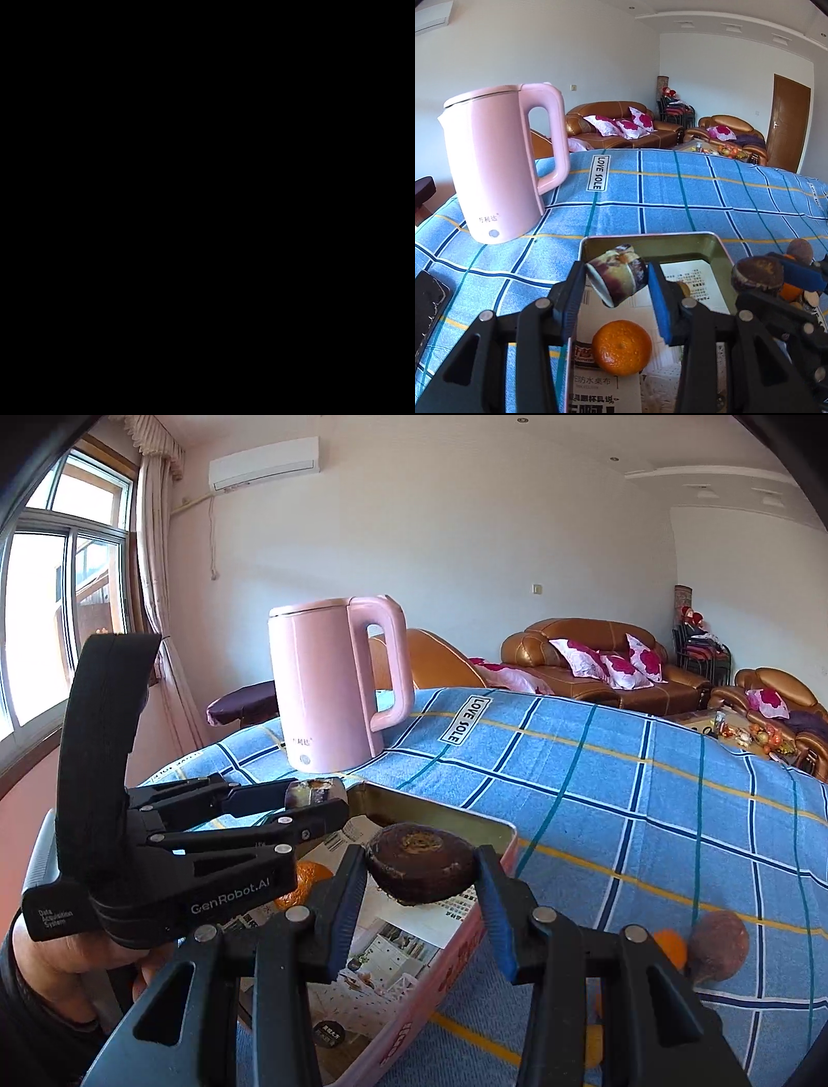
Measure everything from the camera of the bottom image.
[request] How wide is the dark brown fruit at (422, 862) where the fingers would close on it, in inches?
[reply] 1.5 in.
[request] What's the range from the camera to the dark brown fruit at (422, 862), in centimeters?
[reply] 10.6 cm.
